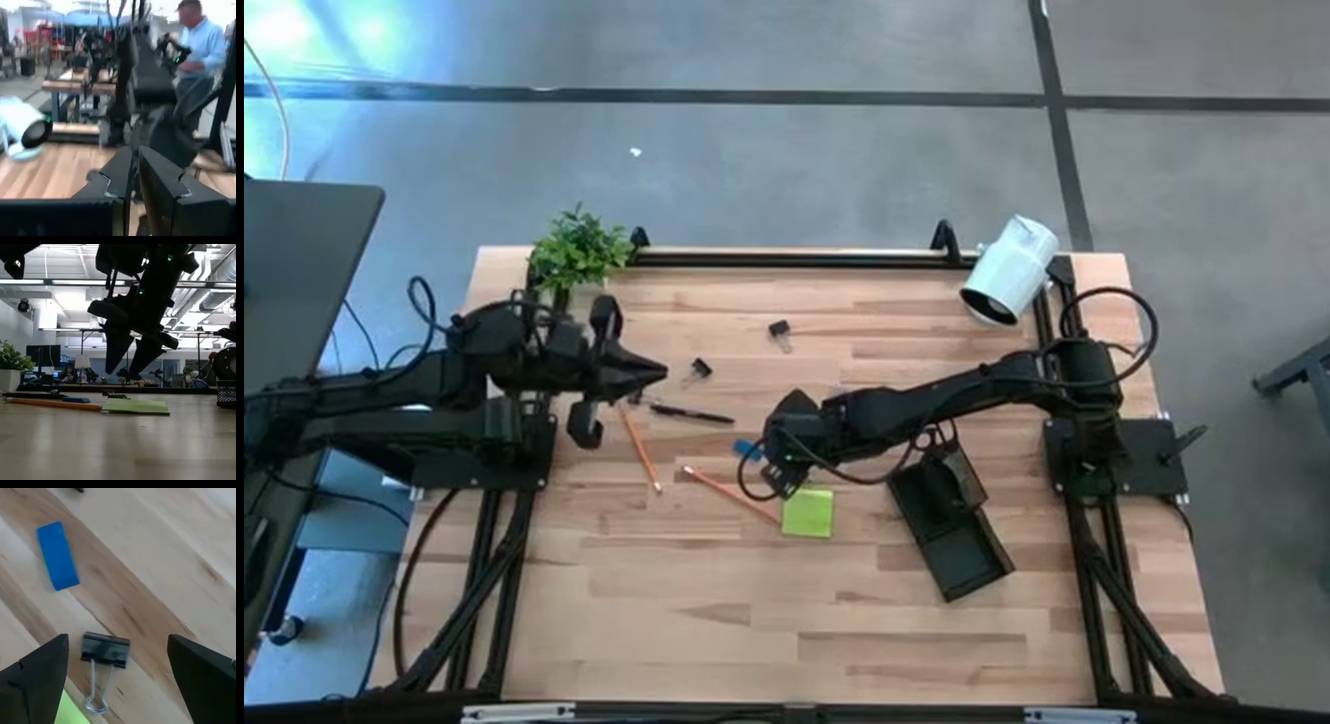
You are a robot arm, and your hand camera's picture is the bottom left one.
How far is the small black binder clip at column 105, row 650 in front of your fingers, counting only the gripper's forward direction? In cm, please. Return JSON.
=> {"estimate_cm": 3.1}
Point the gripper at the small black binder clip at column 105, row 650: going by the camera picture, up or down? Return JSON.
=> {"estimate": "down"}
